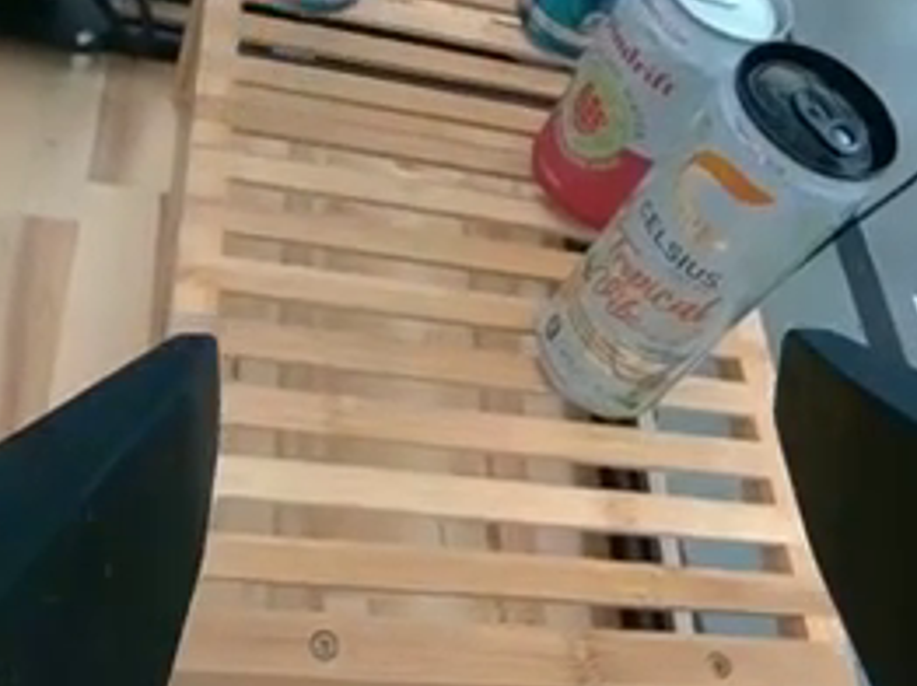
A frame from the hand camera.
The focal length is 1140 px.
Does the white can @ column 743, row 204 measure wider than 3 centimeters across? yes
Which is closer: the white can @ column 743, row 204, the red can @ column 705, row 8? white can
